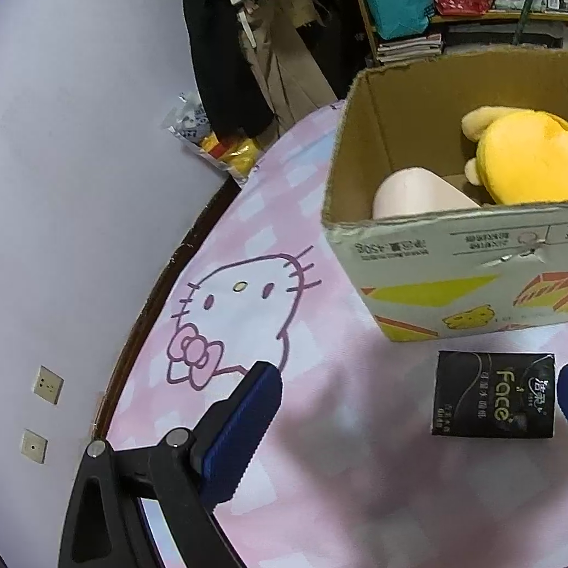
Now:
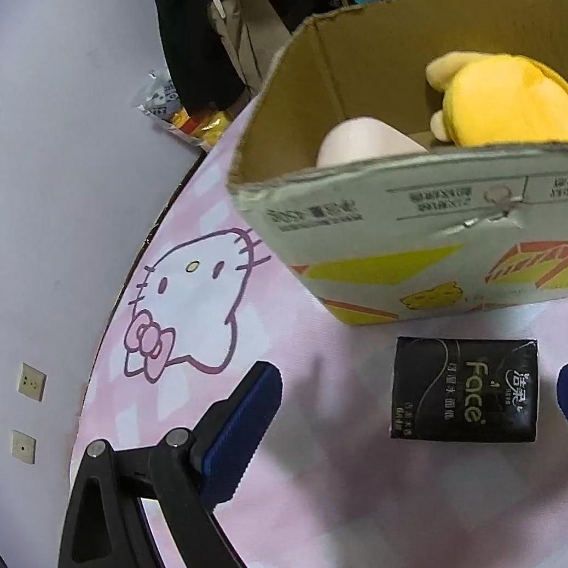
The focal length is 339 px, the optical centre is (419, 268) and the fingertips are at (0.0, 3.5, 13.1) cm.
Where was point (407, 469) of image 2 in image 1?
[443, 463]
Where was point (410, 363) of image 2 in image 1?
[450, 372]
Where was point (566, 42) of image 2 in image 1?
out of view
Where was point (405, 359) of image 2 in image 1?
[445, 368]
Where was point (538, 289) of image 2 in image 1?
[555, 312]
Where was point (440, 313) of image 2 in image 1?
[474, 332]
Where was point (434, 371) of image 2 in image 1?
[470, 378]
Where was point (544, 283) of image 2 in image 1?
[560, 307]
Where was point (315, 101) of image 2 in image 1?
[370, 149]
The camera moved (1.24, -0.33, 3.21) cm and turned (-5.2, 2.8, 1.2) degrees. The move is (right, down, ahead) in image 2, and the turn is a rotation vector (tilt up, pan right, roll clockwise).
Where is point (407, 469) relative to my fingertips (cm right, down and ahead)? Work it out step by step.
In image 1: (443, 463)
Lens distortion: large, but it mostly cancels out here
Without the rotation = (443, 463) rotated by (5.2, -2.8, -1.2) degrees = (429, 423)
Disparity in y = 423 − 469 = -46 px
Pixels from centre = 423 − 268 = 155 px
Depth = (focal length × move down − pixels from centre × move ahead) / disparity = (339 × (-0.33) − 155 × 3.21) / (-46) = (-111.87 − 497.55) / (-46) = -609.42 / (-46) = 13.2 cm
Right of the camera ≈ -0.5 cm
Down from the camera ≈ 8.9 cm
Offset = (right, down, depth) − fingertips = (-0.5, 8.9, 13.2) − (0.0, 3.5, 13.1) = (-0.5, 5.4, 0.1) cm
If I closed now, would that point be between the fingertips? no
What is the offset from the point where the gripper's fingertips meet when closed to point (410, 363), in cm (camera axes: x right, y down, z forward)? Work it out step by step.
In image 1: (450, 372)
Lens distortion: small
Without the rotation = (450, 372) rotated by (5.2, -2.8, -1.2) degrees = (435, 338)
Disparity in x = 435 − 410 = 25 px
Pixels from centre = 435 − 419 = 16 px
Depth = (focal length × move right − pixels from centre × move ahead) / disparity = (339 × 1.24 − 16 × 3.21) / 25 = (420.36 − 51.36) / 25 = 369 / 25 = 14.8 cm
Right of the camera ≈ -0.4 cm
Down from the camera ≈ 4.3 cm
Offset = (right, down, depth) − fingertips = (-0.4, 4.3, 14.8) − (0.0, 3.5, 13.1) = (-0.4, 0.8, 1.7) cm
If I closed now, would that point be between the fingertips? maybe
